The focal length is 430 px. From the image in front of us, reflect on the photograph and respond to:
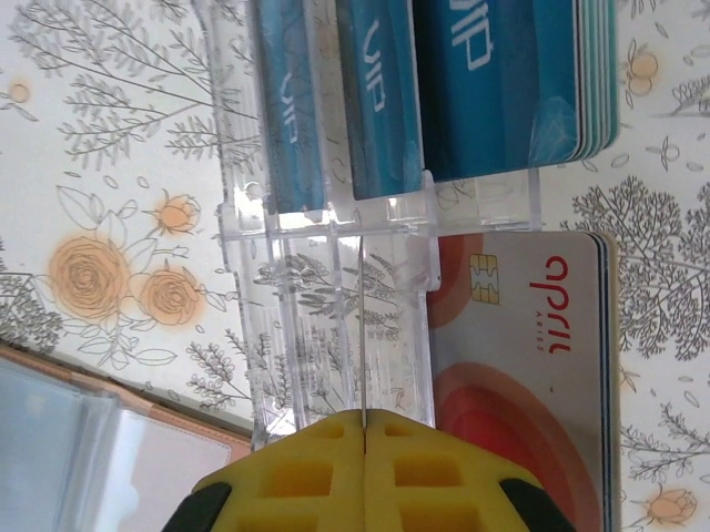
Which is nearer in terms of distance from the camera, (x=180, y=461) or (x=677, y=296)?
(x=677, y=296)

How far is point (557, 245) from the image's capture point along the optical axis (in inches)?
3.06

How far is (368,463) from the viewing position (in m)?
0.068

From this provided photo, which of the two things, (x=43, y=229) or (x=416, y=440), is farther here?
(x=43, y=229)

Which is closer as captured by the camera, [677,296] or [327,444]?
[327,444]

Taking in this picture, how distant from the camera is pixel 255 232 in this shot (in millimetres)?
195

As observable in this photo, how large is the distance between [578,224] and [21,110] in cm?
25.3

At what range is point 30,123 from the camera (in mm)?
196

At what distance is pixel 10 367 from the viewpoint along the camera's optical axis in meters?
0.210

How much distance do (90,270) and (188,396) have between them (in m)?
0.076

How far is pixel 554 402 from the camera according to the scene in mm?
82

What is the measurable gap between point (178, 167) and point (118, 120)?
34 mm

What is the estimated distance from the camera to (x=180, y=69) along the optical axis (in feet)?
0.613

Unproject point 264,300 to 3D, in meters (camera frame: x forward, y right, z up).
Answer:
(0.199, -0.043, -0.016)

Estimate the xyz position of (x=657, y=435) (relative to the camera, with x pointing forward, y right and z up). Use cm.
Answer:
(19.1, 13.4, -7.6)

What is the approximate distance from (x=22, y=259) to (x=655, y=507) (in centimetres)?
31.9

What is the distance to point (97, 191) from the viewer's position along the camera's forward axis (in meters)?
0.198
